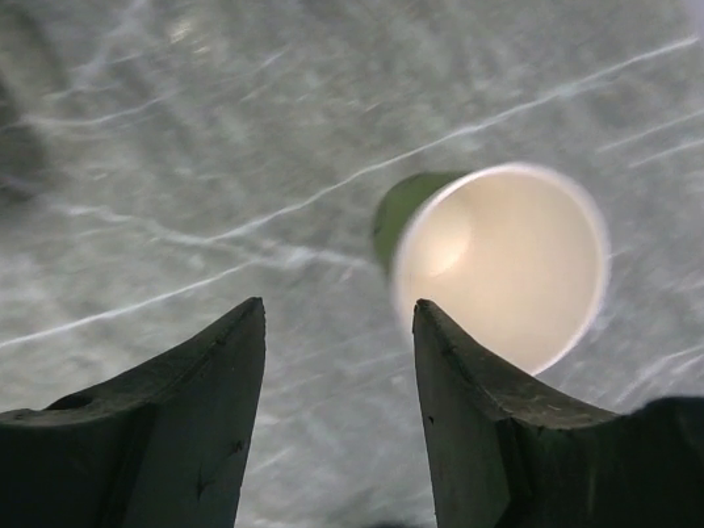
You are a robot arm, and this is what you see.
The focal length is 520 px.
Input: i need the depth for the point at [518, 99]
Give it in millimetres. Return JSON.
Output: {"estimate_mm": 294}
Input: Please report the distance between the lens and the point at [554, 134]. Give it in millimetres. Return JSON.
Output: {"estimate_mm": 303}
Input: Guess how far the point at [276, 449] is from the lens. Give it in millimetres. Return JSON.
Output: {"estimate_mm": 324}
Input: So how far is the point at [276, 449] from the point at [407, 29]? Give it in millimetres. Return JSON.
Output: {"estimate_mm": 259}
